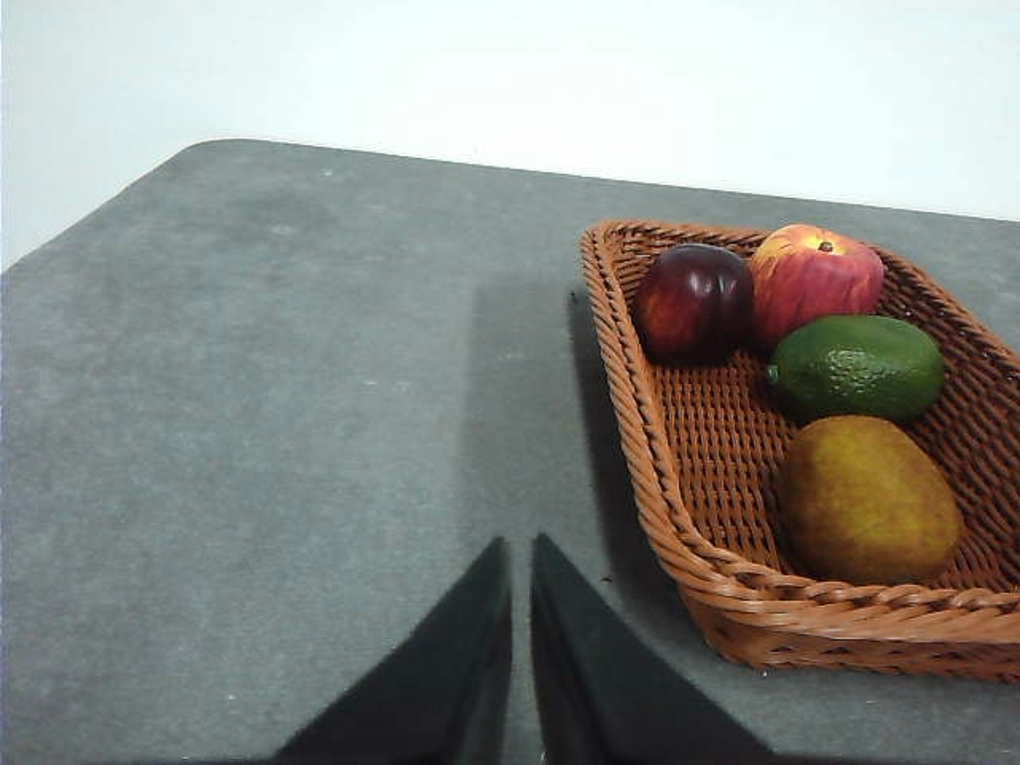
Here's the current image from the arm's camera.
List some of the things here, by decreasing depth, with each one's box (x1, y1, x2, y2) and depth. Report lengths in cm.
- red yellow apple: [747, 223, 885, 351]; 37.7 cm
- red yellow apple: [633, 244, 752, 365]; 37.4 cm
- brown wicker basket: [582, 220, 1020, 682]; 34.1 cm
- green avocado: [765, 316, 944, 422]; 33.6 cm

